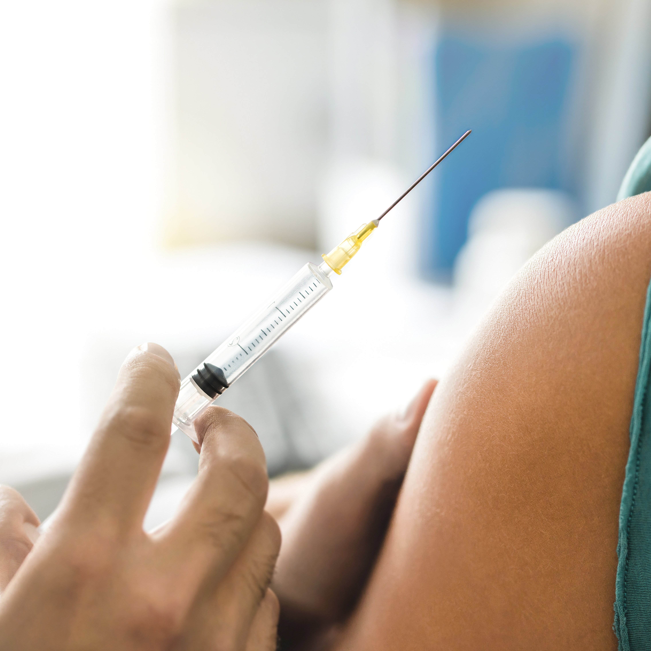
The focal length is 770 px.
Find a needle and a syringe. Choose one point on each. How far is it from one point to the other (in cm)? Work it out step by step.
Needle: at (424, 175), depth: about 19.9 cm
Syringe: at (270, 324), depth: about 21.7 cm
Offset across the image: about 5.7 cm
Depth offset = 21.7 - 19.9 = 1.8 cm
Distance = sqrt(offset across the image^2 + depth offset^2) = sqrt(5.7^2 + 1.8^2) = 6.0 cm
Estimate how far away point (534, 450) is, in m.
0.17
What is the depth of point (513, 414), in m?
0.17
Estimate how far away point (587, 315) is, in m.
0.17
